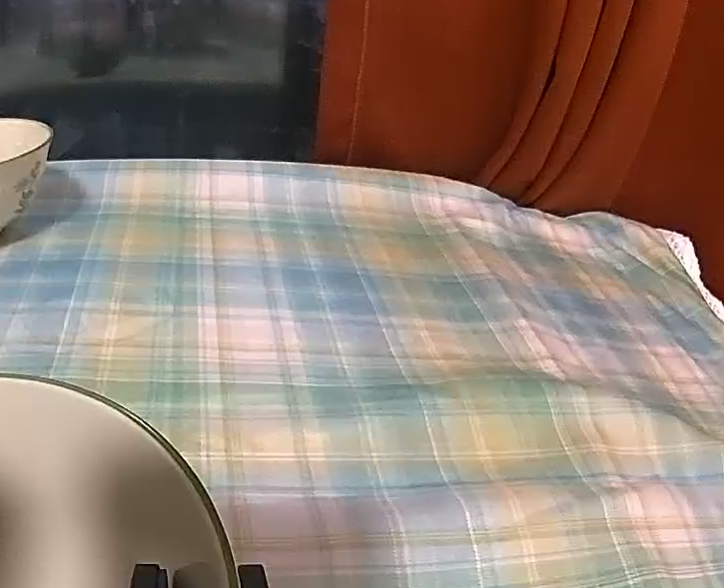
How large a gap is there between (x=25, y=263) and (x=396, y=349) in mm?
229

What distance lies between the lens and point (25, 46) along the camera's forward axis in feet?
1.865

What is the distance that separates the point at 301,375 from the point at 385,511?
88mm

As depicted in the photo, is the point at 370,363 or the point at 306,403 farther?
the point at 370,363

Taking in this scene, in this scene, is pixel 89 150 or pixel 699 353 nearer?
pixel 699 353

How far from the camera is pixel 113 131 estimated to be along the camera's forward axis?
0.649 meters

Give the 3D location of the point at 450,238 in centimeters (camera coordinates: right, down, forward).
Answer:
(7.0, -4.5, 47.9)

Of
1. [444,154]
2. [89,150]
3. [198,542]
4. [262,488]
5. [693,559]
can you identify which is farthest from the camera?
[89,150]

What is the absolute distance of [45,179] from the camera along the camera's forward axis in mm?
438

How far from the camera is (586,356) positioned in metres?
0.382

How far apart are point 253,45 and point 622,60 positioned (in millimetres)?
382

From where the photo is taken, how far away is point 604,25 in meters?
0.449

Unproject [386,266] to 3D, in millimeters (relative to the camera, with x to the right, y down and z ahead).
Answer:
(17, -19, 421)

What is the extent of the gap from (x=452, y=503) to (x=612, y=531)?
81 mm

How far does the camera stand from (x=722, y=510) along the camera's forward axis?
0.941ft

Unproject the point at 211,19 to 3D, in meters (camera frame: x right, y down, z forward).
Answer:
(-0.142, -0.305, 0.614)

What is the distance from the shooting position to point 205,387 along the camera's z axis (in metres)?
0.275

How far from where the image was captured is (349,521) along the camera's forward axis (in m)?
0.225

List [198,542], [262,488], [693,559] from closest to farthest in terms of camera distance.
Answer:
1. [198,542]
2. [262,488]
3. [693,559]

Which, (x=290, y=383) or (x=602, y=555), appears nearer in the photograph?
(x=602, y=555)

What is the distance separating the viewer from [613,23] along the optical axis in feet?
1.468

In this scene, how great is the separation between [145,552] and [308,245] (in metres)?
0.329

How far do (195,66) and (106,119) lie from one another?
0.383 feet
